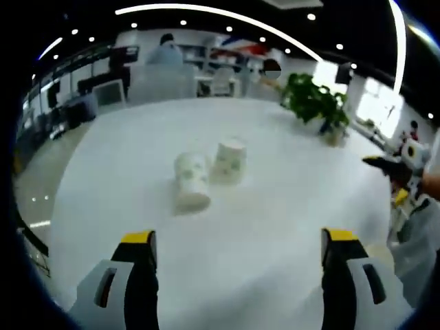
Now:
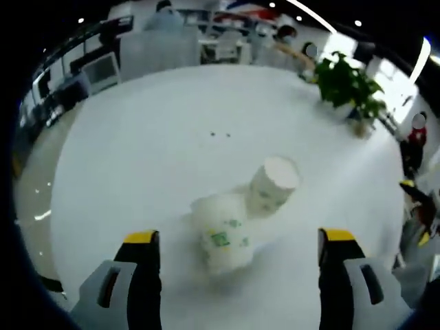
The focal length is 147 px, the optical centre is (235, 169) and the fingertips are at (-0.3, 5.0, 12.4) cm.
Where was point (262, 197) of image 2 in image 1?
[221, 162]
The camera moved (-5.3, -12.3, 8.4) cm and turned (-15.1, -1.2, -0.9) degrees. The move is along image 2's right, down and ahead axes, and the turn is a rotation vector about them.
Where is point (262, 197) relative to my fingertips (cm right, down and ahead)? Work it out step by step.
Same point in image 1: (221, 162)
Lens distortion: small
Corrected for the turn = (221, 162) rotated by (15.1, 1.2, 0.9) degrees = (224, 122)
Parallax in y = 122 − 197 = -75 px
Pixels from centre = 122 − 169 = -47 px
Depth = (focal length × move down − pixels from centre × move ahead) ÷ parallax = (147 × (-12.3) − (-47) × 8.4) ÷ (-75) = (-1808.1 − (-394.8)) ÷ (-75) = -1413.3 ÷ (-75) = 18.8 cm
Right of the camera ≈ 3.6 cm
Down from the camera ≈ 3.8 cm
From the fingertips = (right, down, depth) − fingertips = (3.6, 3.8, 18.8) − (-0.3, 5.0, 12.4) = (3.9, -1.2, 6.4) cm
Between the fingers? no
